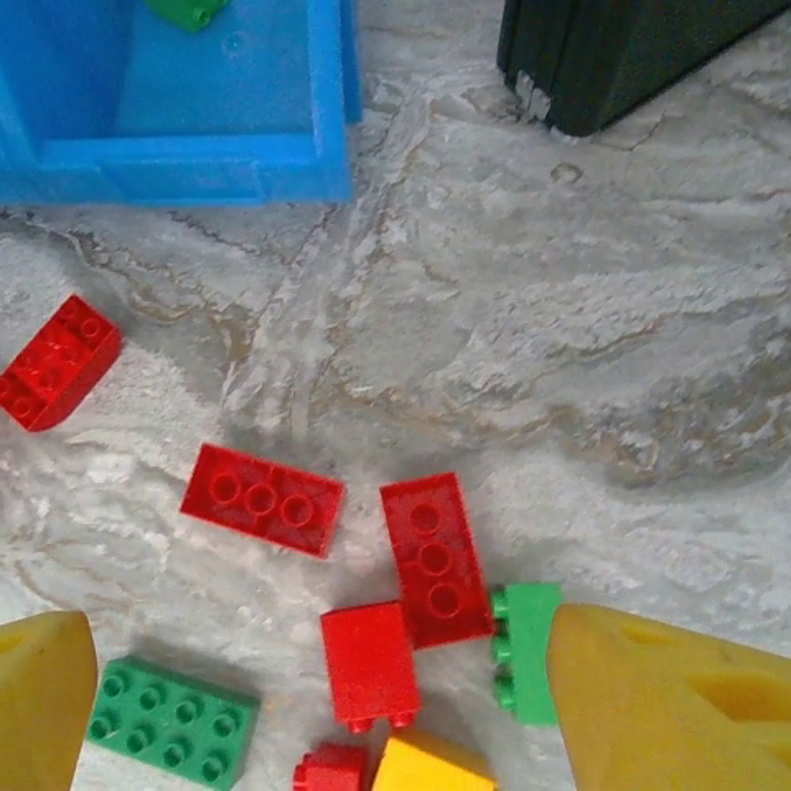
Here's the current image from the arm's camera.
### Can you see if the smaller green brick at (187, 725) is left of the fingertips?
yes

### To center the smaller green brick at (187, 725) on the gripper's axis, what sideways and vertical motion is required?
You'd move 5.0 centimetres left and 14.9 centimetres down.

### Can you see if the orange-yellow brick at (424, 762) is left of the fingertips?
no

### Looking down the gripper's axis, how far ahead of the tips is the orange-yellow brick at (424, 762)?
Something like 7.9 centimetres.

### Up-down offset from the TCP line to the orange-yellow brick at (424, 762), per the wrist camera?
The orange-yellow brick at (424, 762) is 14.1 centimetres down.

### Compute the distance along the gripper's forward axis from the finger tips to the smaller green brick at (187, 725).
That'd be 10.1 centimetres.

